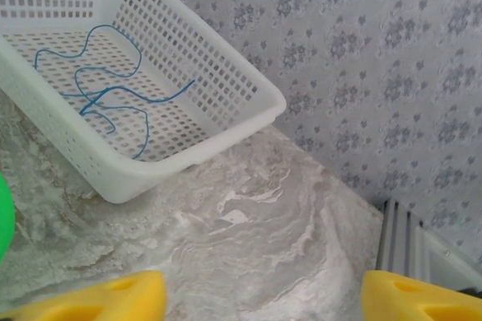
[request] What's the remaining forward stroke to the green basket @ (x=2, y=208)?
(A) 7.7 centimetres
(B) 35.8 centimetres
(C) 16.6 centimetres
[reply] A
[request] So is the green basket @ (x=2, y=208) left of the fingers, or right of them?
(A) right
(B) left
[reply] B
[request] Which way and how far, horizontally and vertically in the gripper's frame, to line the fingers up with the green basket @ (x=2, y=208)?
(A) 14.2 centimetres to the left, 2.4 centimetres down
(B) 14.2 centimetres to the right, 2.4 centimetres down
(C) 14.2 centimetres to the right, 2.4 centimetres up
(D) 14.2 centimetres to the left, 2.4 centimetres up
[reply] A
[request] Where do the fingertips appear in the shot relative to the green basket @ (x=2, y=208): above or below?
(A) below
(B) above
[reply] A
